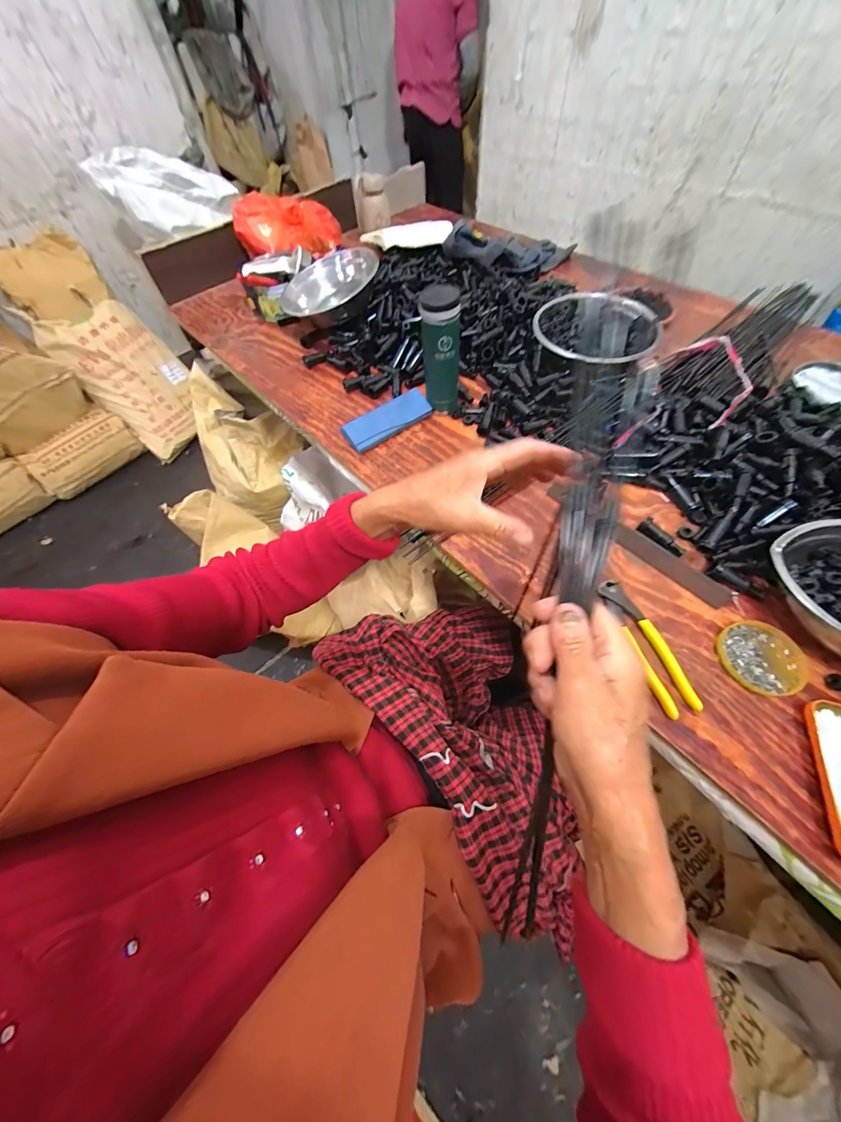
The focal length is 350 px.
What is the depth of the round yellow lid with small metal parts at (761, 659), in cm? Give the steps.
Opposite edges: (719, 659), (807, 659)
Actual size parallel to the image plane ≈ 10.1 cm
Size in pixels = 807 - 719 = 88 px
Depth = focal length · actual size / size in pixels = 350 · 10.1 / 88 = 40.2 cm
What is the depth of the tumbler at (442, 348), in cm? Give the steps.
Opposite edges: (438, 284), (438, 412)
Actual size parallel to the image plane ≈ 20.9 cm
Size in pixels = 412 - 284 = 128 px
Depth = focal length · actual size / size in pixels = 350 · 20.9 / 128 = 57.1 cm
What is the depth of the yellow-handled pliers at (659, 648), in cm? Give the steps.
Opposite edges: (602, 582), (703, 707)
Actual size parallel to the image plane ≈ 19.0 cm
Size in pixels = √((703 - 602)² + (707 - 582)²) = 161 px
Depth = focal length · actual size / size in pixels = 350 · 19.0 / 161 = 41.3 cm
